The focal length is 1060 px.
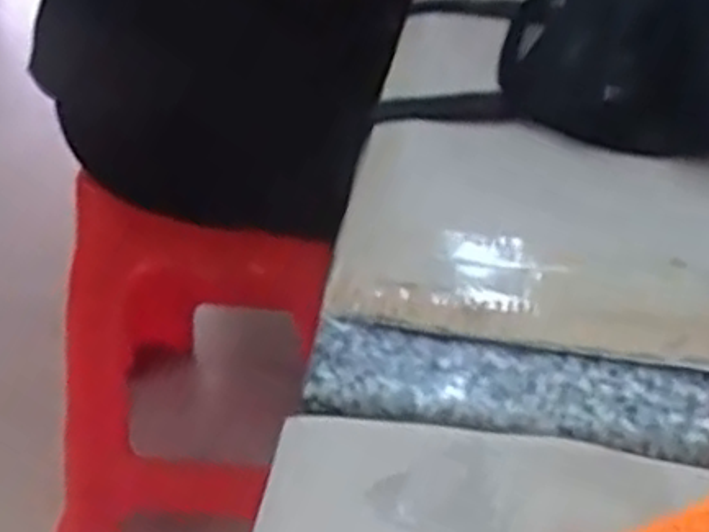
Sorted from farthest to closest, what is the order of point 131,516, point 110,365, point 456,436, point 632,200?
point 131,516 > point 110,365 > point 632,200 > point 456,436

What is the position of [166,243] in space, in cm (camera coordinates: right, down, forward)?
(-17.0, -2.0, 97.1)

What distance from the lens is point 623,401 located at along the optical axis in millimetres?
424

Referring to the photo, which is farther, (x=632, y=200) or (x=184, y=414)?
(x=184, y=414)

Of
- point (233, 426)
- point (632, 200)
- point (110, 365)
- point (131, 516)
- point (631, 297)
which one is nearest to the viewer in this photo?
point (631, 297)

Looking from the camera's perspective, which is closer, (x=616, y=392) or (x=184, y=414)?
(x=616, y=392)

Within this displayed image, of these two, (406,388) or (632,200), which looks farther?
(632,200)

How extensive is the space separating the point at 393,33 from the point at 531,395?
363 mm

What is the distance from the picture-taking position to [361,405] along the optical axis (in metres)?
0.417

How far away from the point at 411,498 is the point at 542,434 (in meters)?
0.063

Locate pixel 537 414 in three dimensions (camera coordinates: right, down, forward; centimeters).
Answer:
(7.2, 5.9, 41.4)

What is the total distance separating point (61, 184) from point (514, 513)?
101.30 inches

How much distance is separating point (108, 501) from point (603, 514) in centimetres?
87.4

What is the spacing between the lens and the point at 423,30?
720 millimetres

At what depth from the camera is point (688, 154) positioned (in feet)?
1.894

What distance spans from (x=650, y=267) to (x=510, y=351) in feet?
0.324

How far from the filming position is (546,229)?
20.16 inches

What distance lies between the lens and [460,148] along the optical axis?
1.852ft

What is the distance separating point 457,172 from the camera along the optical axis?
54.5 centimetres

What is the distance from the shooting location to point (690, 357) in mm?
439

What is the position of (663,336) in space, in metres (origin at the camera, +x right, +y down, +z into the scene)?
(0.133, 0.030, 0.451)

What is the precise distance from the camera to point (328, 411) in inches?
16.36

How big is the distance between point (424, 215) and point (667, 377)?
0.492 ft
